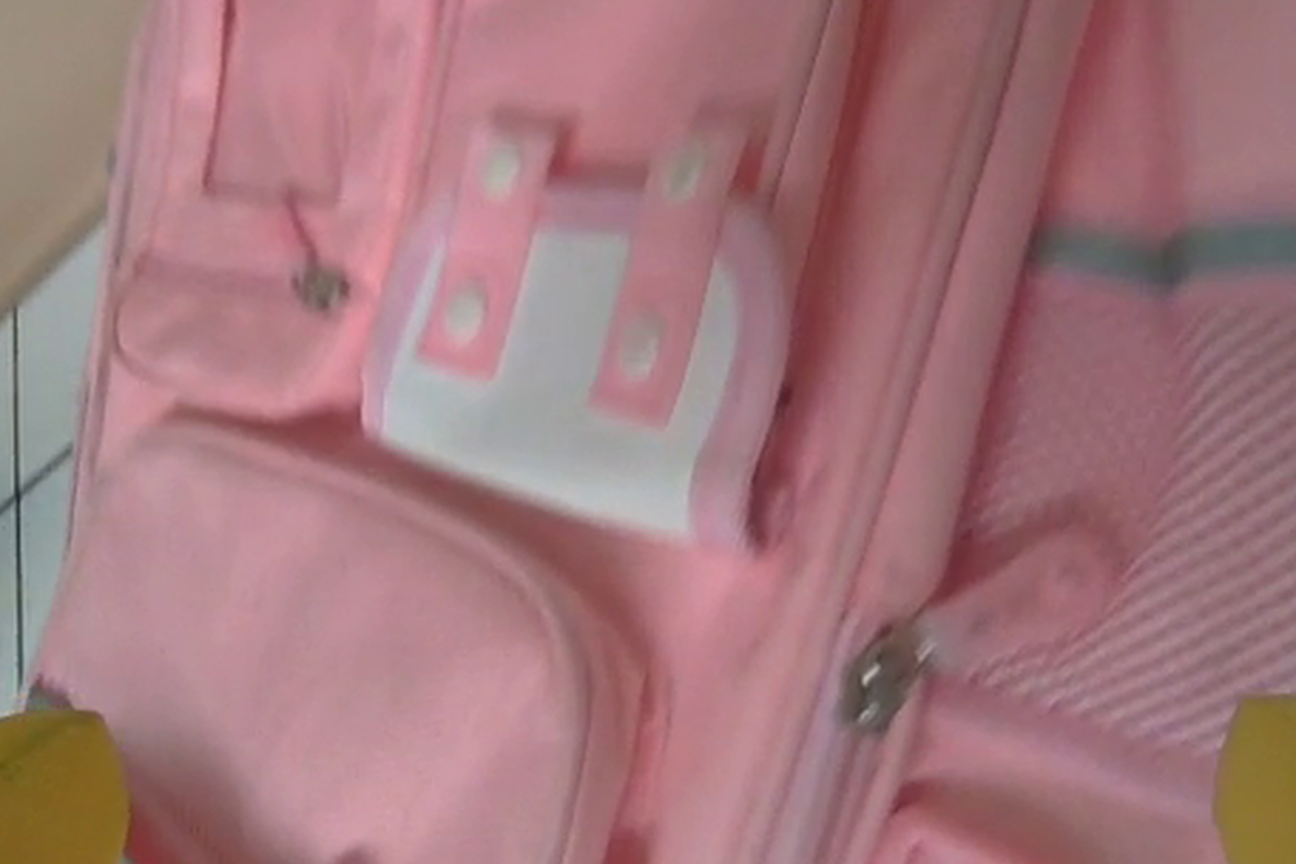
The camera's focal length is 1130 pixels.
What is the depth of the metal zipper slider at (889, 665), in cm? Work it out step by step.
Real size: about 1.8 cm
Edges: (851, 723), (917, 624)
Size in pixels = sqrt((917 - 851)^2 + (723 - 624)^2) = 119 px
Depth = focal length * real size / size in pixels = 1130 * 1.8 / 119 = 17.1 cm
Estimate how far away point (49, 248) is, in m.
0.527
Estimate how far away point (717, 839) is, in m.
0.176
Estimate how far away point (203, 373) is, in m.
0.308
